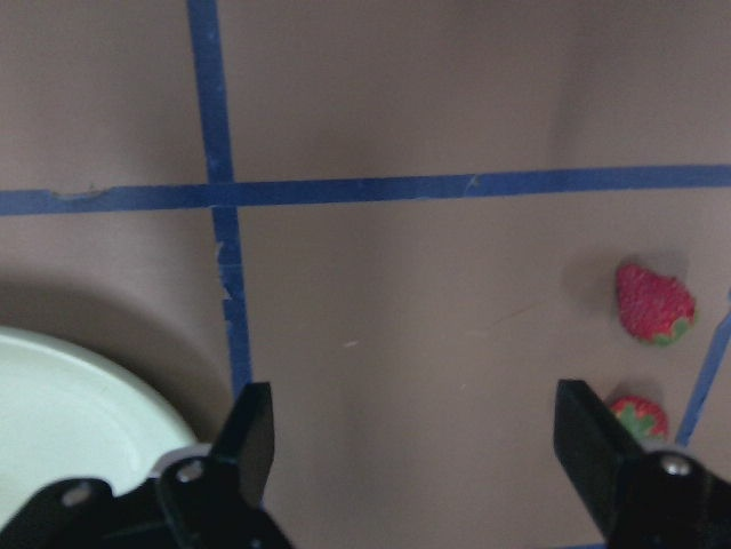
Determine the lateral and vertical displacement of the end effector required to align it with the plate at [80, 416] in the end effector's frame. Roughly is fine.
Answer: Left 14 cm / down 4 cm.
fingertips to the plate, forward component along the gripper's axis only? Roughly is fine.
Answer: 7 cm.
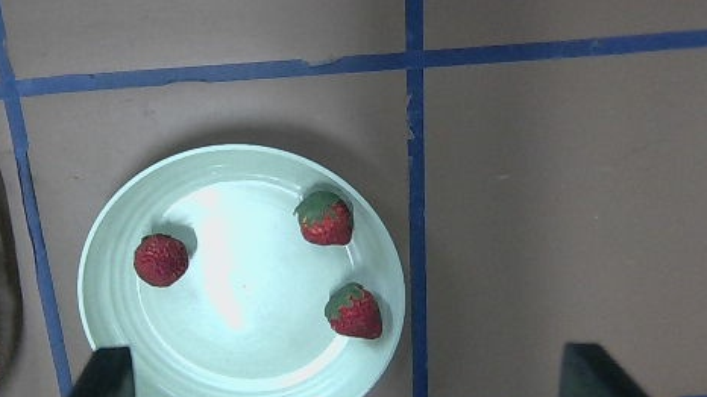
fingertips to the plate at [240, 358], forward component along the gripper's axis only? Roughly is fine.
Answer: 28 cm.
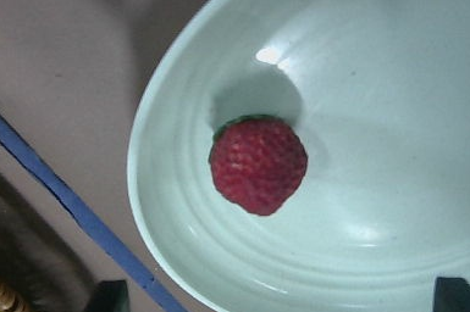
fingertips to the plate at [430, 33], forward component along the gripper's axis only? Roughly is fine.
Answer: 3 cm.
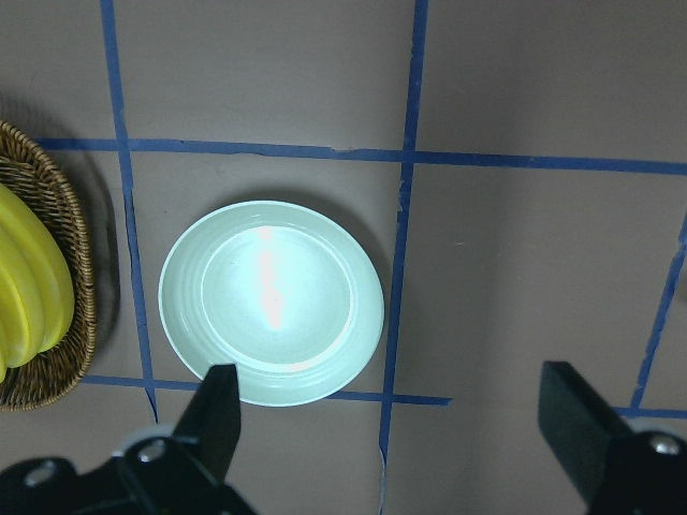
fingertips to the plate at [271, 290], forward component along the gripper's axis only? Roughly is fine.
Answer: 28 cm.
